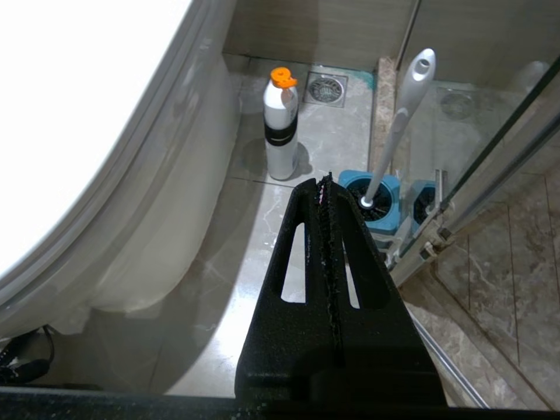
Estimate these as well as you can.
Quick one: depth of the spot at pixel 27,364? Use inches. 25.2 in
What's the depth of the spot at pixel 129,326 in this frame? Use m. 0.682 m
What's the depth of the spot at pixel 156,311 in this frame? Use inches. 27.2 in
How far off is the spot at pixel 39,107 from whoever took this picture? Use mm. 336 mm
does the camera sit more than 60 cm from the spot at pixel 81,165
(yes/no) no
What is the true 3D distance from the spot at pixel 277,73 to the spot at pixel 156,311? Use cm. 47.4 cm
